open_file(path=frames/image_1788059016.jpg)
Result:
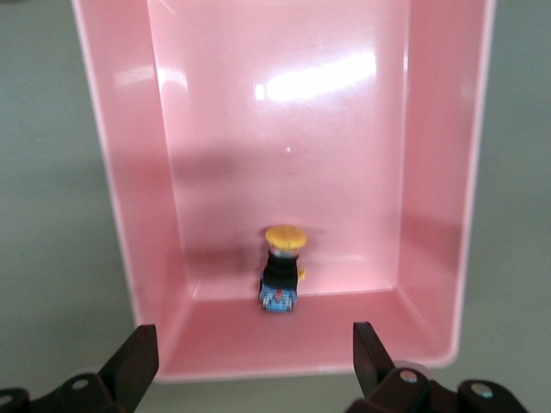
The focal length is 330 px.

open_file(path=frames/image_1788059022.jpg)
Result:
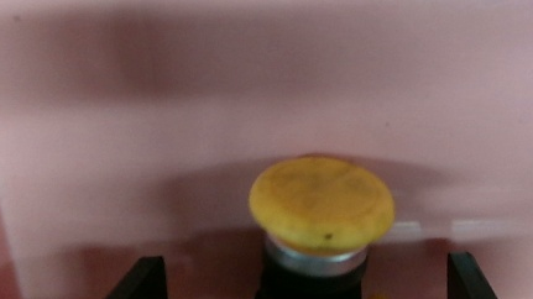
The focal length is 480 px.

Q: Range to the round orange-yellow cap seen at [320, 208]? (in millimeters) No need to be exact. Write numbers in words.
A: one hundred twenty-six millimetres
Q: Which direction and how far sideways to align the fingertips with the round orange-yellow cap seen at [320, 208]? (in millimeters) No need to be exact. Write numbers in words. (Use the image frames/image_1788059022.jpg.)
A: six millimetres right
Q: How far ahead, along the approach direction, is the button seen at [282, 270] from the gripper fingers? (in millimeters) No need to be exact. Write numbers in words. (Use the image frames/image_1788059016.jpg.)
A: one hundred forty-five millimetres
